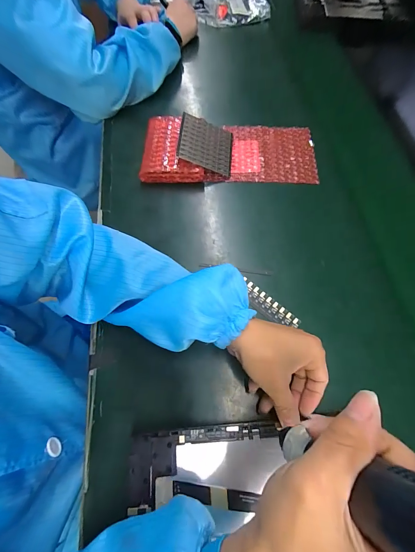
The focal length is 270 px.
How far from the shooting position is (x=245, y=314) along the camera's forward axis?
257 mm

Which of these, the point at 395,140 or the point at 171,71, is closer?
the point at 171,71

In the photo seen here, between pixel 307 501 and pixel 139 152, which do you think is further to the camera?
pixel 139 152

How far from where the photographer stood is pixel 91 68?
0.42 m

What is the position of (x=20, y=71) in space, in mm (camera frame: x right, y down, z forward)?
(-314, -345, 456)

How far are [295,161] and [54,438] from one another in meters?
0.49

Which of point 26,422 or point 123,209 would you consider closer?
point 26,422

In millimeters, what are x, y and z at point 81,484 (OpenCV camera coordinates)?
(-153, 254, 329)

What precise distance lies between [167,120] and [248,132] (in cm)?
13.5

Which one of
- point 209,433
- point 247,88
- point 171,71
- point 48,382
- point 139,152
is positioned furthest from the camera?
point 247,88

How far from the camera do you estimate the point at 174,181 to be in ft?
1.36

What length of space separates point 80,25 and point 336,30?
1.892 feet

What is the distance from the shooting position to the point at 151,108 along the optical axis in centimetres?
50.5

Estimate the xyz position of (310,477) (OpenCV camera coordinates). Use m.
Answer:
(0.049, 0.097, 0.130)

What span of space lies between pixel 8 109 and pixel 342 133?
914mm

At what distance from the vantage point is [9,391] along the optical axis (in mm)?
267

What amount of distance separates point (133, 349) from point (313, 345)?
0.680 ft

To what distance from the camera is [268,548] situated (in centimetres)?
14.0

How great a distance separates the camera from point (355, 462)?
5.03 inches

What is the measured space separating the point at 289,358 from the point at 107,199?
1.118ft

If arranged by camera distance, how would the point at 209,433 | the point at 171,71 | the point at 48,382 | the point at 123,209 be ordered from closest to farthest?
1. the point at 209,433
2. the point at 48,382
3. the point at 123,209
4. the point at 171,71

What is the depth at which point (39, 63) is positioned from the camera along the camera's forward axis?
16.97 inches

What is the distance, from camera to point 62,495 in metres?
0.32
